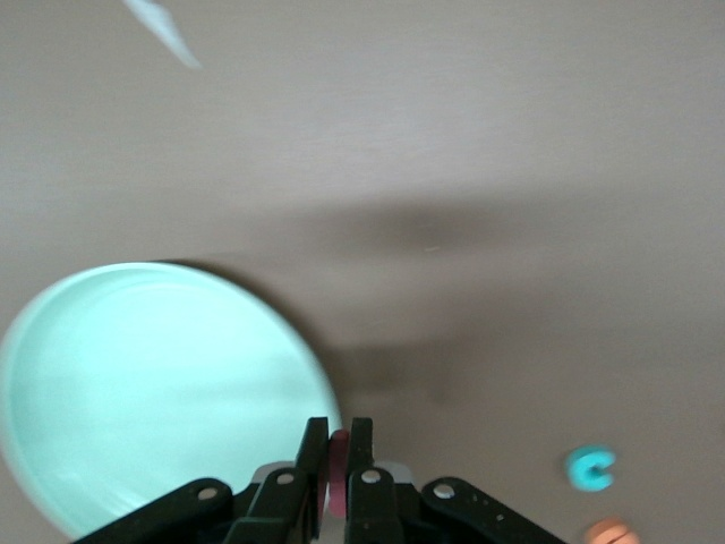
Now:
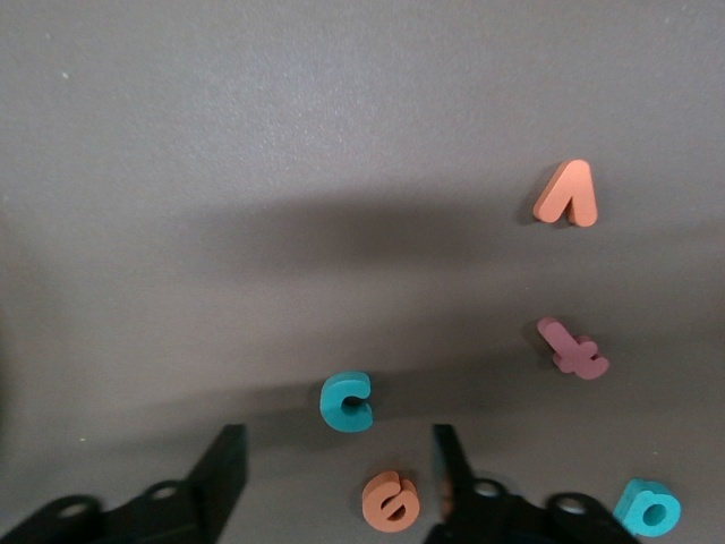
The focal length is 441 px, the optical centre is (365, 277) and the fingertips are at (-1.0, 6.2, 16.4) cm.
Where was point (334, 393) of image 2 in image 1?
[585, 462]
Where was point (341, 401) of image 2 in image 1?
[588, 467]
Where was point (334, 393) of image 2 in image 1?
[585, 462]
